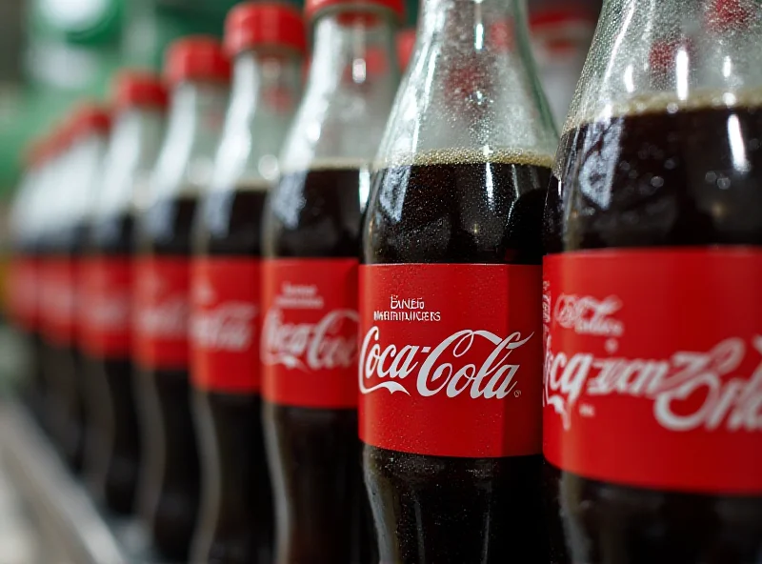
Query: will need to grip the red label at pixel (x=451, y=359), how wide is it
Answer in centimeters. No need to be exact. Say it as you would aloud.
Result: Six centimetres.
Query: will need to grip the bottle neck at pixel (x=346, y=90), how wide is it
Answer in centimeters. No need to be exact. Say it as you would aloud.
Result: Three centimetres.
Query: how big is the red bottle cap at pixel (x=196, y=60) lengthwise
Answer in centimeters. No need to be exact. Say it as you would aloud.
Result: Three centimetres.
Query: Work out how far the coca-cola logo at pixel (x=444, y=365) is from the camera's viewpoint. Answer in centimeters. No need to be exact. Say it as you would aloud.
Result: Thirty-six centimetres.
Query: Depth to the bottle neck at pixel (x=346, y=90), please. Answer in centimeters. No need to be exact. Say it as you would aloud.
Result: Forty-four centimetres.
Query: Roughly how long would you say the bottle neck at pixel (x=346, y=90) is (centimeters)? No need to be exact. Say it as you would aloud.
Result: Six centimetres.
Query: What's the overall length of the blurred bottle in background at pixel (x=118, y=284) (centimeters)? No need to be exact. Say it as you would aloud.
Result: Twenty-four centimetres.
